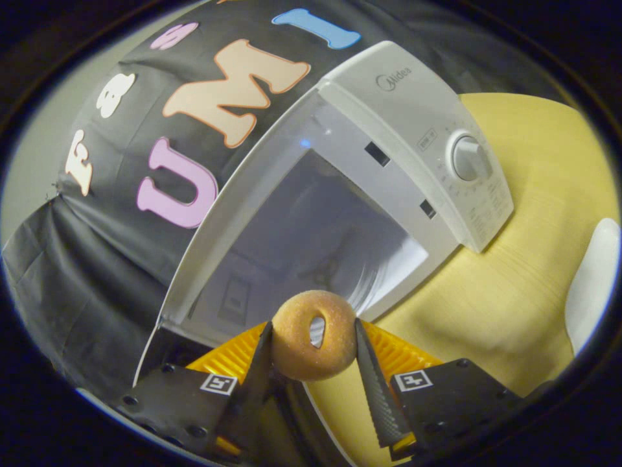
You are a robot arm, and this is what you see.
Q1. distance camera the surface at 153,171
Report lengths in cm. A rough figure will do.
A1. 49 centimetres

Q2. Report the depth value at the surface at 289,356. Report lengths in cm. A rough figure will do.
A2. 10 centimetres

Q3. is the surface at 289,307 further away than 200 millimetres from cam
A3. No

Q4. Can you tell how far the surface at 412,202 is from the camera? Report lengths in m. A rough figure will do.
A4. 0.17 metres

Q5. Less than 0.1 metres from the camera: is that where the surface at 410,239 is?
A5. No

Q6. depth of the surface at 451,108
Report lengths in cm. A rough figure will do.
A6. 10 centimetres

